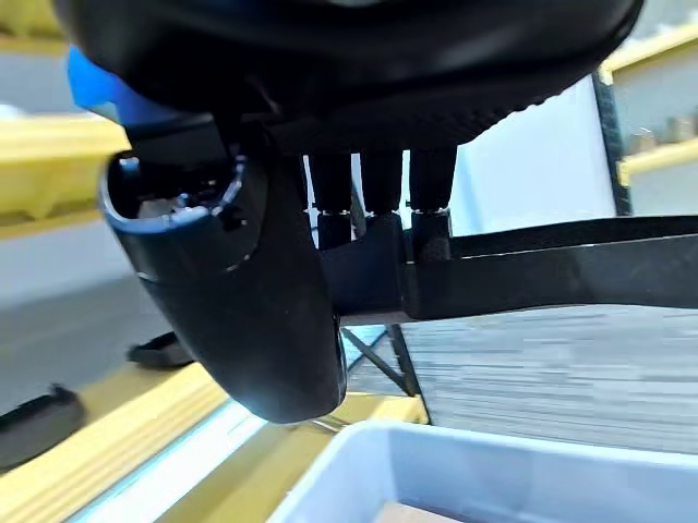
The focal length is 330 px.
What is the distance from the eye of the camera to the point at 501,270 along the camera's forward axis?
7.6 centimetres

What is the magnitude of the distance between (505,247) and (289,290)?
61 mm

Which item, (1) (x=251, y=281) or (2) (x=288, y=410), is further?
(2) (x=288, y=410)

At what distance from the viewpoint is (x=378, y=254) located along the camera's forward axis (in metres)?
0.085

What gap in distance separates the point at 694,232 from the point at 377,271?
0.267ft

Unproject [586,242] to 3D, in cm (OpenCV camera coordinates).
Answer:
(6.3, -0.7, 8.7)

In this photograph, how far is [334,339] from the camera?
8.1 cm

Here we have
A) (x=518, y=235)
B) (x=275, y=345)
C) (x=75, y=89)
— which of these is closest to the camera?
(x=75, y=89)

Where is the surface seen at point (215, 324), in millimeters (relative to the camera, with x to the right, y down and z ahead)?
(-26, 11, 63)

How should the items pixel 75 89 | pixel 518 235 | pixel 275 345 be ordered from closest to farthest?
pixel 75 89
pixel 275 345
pixel 518 235

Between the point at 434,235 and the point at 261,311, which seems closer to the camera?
the point at 261,311

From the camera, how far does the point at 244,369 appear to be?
0.072 meters

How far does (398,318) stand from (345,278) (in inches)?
0.67

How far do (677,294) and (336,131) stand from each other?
0.079m

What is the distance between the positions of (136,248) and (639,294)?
0.364ft

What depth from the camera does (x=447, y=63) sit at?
4.7cm

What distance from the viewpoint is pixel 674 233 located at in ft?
0.269

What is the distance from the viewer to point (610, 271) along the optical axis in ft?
0.235

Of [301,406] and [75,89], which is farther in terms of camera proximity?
[301,406]

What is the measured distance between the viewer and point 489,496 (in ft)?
1.047

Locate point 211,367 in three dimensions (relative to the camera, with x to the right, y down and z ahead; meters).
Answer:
(-0.030, 0.022, 0.072)

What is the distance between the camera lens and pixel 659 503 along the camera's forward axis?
0.239 meters
